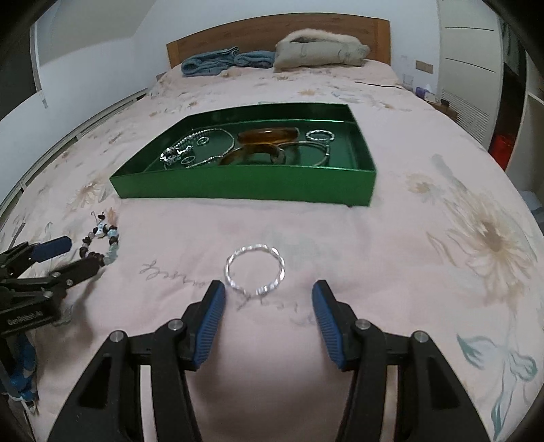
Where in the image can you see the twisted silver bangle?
(255, 270)

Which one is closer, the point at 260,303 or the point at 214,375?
the point at 214,375

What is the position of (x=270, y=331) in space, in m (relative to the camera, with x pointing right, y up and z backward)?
(0.001, -0.057, -0.106)

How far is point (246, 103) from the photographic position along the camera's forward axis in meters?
0.442

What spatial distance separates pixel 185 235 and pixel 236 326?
8.9 centimetres

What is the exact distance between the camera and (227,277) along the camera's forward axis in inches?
5.19

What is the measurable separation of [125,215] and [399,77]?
70.98 inches

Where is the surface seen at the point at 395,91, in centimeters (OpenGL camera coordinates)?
(48.4, 52.5, -56.1)

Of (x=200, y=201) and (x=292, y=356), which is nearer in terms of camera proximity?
(x=292, y=356)

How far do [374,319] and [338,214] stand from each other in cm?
8.6

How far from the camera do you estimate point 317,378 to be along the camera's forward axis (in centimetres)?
8.4

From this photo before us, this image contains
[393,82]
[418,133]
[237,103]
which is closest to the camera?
[418,133]

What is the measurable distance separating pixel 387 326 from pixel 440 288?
0.163 ft

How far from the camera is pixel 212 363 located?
9.5 cm

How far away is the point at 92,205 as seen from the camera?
8.92 inches

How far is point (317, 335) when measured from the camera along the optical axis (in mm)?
101

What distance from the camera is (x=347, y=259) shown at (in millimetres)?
130

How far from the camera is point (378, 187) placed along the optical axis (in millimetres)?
172
